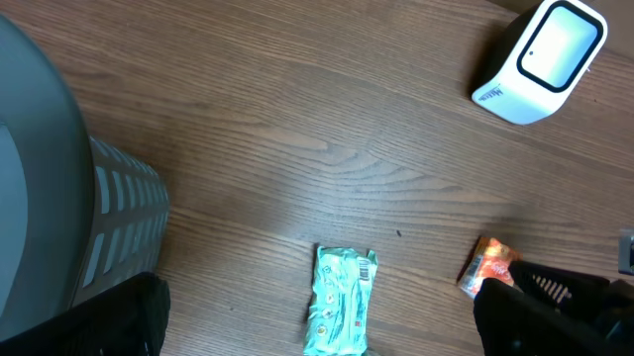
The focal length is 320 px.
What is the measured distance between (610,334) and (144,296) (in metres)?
0.35

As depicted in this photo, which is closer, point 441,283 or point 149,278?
point 149,278

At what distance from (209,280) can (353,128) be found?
0.25 metres

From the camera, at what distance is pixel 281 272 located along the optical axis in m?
0.38

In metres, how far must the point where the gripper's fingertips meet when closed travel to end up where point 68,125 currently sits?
0.10

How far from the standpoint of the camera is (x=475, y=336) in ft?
1.38

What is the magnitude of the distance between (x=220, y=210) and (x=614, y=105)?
0.57m

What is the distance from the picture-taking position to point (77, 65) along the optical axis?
1.171 ft

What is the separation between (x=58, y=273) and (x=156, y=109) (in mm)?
303

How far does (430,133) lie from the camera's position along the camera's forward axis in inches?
16.48

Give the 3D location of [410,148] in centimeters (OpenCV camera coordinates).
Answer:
(11.8, -3.9, 41.3)

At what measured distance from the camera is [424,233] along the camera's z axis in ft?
1.35

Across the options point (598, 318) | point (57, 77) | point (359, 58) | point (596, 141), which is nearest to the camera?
point (57, 77)

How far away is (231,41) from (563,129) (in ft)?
1.53

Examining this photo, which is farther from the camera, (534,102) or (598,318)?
(534,102)

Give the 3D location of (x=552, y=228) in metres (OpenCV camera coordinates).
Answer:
(0.324, 0.070, 0.442)

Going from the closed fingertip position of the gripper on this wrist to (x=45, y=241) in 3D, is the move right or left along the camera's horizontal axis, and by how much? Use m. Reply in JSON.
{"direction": "left", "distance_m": 0.088}

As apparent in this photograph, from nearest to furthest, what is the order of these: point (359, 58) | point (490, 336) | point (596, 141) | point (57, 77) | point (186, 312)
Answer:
point (490, 336) < point (57, 77) < point (186, 312) < point (359, 58) < point (596, 141)

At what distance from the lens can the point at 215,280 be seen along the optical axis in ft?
1.22

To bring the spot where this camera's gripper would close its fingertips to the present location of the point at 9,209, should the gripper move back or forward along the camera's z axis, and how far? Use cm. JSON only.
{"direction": "forward", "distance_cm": 6.0}

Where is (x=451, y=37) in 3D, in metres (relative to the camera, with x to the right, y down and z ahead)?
(0.177, -0.190, 0.427)

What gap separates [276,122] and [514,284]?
13.93 inches

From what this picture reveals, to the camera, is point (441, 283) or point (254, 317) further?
point (441, 283)

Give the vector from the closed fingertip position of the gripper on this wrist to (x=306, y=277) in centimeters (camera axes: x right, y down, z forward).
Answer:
(-1.4, 8.5, 29.2)

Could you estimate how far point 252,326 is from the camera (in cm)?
37.6

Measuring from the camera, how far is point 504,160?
0.43 metres

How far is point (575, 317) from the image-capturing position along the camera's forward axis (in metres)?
0.29
